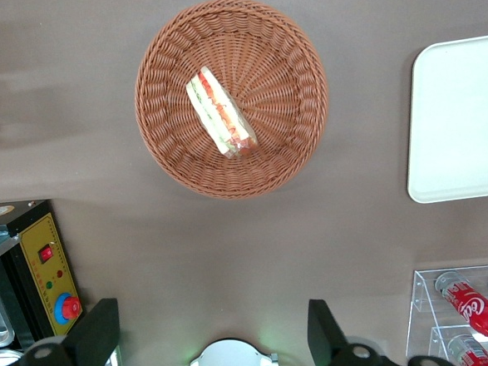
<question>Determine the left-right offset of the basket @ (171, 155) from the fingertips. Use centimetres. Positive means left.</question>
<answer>10.0</answer>
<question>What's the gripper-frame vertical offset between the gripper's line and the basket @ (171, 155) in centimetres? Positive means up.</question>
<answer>6.5</answer>
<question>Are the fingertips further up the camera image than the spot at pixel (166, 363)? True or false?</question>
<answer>True.</answer>
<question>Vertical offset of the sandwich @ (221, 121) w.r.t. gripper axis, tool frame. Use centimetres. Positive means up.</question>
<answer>11.3</answer>
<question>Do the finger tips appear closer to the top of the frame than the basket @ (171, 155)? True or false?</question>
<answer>False.</answer>
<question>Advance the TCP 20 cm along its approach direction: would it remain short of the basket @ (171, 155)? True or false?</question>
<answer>True.</answer>
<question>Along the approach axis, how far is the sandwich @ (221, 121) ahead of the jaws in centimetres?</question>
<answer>31.1</answer>
